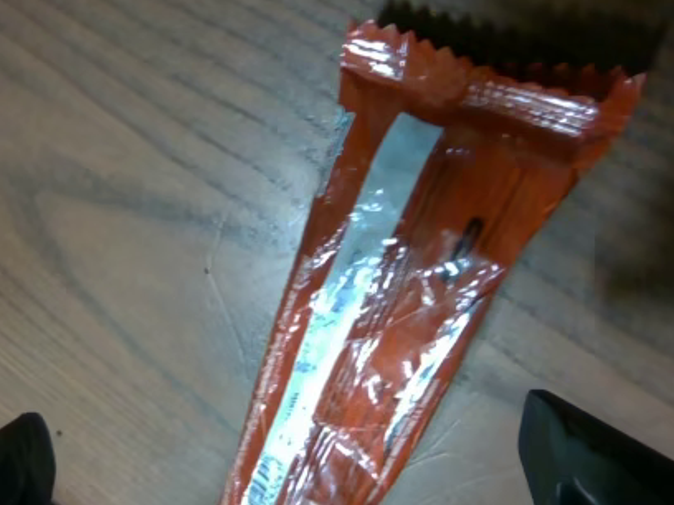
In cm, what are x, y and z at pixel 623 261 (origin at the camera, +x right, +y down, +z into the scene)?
(5.5, 0.2, 11.1)

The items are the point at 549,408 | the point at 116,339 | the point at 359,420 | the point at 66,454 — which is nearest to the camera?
the point at 549,408

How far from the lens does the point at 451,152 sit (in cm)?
9.8

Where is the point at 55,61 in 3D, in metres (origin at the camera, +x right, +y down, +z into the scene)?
(-0.079, -0.054, 0.142)

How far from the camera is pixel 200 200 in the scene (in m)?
0.142

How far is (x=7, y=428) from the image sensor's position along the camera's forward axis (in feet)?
0.263

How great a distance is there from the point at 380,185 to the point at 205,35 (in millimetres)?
58

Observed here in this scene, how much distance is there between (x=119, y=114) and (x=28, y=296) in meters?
0.090

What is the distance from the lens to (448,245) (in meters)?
0.104

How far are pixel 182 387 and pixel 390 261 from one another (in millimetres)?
99

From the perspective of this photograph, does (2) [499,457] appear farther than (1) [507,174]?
Yes

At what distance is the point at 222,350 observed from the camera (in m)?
0.161

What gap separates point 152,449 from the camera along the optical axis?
193 mm

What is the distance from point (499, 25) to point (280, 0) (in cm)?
4.5

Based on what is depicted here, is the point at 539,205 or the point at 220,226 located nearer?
the point at 539,205

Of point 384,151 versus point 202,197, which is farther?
point 202,197

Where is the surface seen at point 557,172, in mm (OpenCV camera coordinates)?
(36, -13, 94)

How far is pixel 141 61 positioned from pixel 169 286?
6.5cm

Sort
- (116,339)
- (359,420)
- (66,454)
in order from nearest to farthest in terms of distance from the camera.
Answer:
1. (359,420)
2. (116,339)
3. (66,454)

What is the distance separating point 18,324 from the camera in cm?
19.6

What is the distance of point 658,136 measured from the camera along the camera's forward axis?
0.101 meters

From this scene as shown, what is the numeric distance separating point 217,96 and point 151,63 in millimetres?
21

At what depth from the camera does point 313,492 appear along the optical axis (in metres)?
0.142
